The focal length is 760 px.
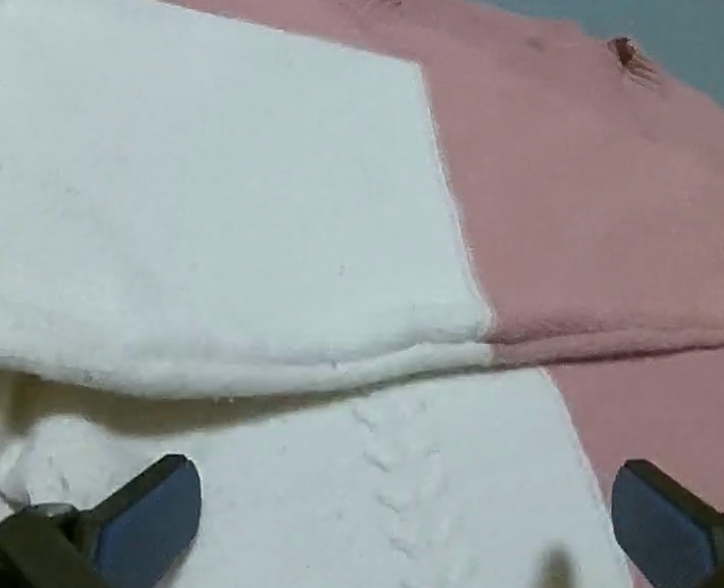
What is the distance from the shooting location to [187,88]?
20.9 cm

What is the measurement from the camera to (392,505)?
0.169 metres

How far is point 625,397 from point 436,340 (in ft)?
0.231

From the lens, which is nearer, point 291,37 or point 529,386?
point 529,386

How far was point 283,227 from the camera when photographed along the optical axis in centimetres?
19.5

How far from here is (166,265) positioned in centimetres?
17.0

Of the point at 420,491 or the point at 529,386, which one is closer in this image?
the point at 420,491

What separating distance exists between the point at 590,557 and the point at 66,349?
0.448ft

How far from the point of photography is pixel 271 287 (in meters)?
0.181

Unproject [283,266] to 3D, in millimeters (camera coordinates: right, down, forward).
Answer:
(-19, -7, 187)

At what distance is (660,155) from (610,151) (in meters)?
0.041

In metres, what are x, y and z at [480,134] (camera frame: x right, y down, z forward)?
(0.042, -0.057, 0.267)

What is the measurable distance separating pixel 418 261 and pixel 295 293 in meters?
0.042

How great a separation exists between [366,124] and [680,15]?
0.402m

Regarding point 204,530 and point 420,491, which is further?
point 420,491

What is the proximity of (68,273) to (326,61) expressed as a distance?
0.429 feet

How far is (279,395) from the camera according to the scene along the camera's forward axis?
0.571 ft

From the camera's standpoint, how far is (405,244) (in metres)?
0.211

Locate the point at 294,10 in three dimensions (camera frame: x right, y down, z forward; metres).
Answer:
(-0.025, -0.102, 0.262)

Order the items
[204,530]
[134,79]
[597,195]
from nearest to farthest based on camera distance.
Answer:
[204,530]
[134,79]
[597,195]

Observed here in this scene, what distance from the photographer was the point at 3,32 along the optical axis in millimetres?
188

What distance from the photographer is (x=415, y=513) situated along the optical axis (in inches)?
6.70

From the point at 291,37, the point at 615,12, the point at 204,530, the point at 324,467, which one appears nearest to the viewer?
the point at 204,530
